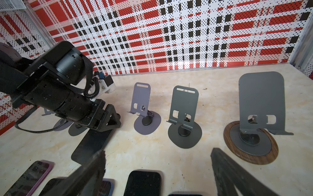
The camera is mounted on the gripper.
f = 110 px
Check the photo: how much farther is pixel x=121, y=73 than pixel x=133, y=23 (inches)? -> Approx. 7.9 in.
Can you tell how far the phone seen at x=91, y=144 is from the camera (inches)? -> Approx. 12.4 in.
Which is at a greater distance from the camera, pixel x=241, y=97 or pixel x=253, y=52? -> Pixel x=253, y=52.
From where the camera is, is pixel x=222, y=23 the more distant one compared to pixel x=179, y=45? (Y/N) -> N.
Q: distance between pixel x=241, y=97 and the phone seen at x=91, y=144 (inches)? -> Approx. 15.1 in.
distance from camera to pixel x=179, y=26 (inches)? -> Approx. 19.1 in.
Taking depth into account, what's the distance between pixel x=253, y=52 and pixel x=179, y=45 (inches)? -> Approx. 12.3 in.
